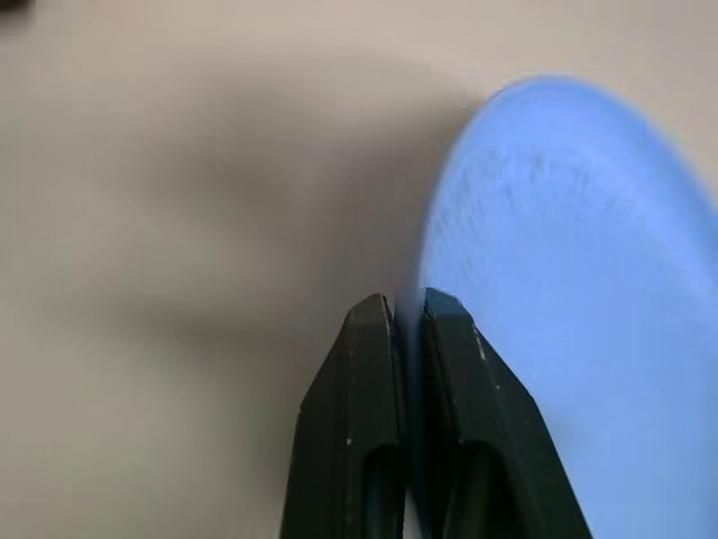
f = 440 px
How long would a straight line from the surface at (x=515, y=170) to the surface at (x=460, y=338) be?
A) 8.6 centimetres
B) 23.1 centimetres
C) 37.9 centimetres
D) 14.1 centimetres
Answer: A)
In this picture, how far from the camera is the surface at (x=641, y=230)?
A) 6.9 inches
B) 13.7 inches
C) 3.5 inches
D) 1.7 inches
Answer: A)
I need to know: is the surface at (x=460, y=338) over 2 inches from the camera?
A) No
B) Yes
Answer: B)
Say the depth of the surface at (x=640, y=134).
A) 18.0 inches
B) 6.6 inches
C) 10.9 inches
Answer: B)
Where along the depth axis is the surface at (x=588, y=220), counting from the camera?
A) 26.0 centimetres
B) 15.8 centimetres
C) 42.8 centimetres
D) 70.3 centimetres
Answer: B)
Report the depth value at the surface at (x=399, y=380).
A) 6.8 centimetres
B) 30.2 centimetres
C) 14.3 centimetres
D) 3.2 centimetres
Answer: A)
